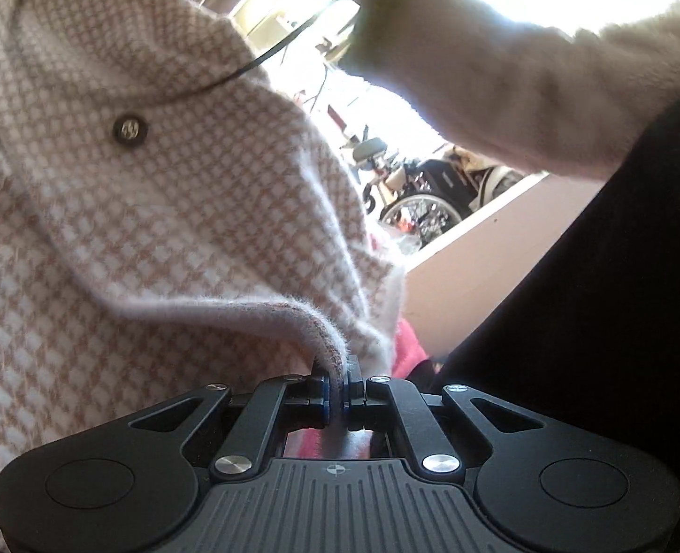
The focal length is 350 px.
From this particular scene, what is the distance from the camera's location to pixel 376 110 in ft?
9.283

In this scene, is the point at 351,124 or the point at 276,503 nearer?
the point at 276,503

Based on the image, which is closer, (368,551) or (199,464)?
(368,551)

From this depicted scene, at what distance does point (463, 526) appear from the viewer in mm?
42

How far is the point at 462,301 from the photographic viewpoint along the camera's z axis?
52.71 inches

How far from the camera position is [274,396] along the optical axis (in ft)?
0.313

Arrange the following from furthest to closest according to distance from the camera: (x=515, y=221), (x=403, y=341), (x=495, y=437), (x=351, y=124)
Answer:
(x=351, y=124) → (x=515, y=221) → (x=403, y=341) → (x=495, y=437)

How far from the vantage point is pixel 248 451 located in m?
0.064

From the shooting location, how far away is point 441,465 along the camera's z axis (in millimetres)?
58

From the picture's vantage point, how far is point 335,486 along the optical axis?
5.3 cm

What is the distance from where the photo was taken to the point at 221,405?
0.284 feet

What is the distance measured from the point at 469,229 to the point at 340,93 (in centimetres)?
211.6

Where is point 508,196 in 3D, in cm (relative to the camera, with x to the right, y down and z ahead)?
(63.3, -30.2, 119.6)

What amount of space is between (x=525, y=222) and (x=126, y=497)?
1349mm

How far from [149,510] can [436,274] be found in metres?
1.346

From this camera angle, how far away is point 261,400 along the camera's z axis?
93mm

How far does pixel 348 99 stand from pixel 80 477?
317.2 centimetres

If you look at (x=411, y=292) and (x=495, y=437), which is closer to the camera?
(x=495, y=437)

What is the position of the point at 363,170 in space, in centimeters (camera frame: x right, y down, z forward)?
(14.4, -63.7, 204.6)

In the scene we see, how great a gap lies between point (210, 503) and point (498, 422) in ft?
0.228

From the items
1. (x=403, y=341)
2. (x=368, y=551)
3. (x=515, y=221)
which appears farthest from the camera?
(x=515, y=221)

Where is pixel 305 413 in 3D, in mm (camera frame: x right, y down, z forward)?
(-11, 42, 103)

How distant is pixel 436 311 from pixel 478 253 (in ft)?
0.954
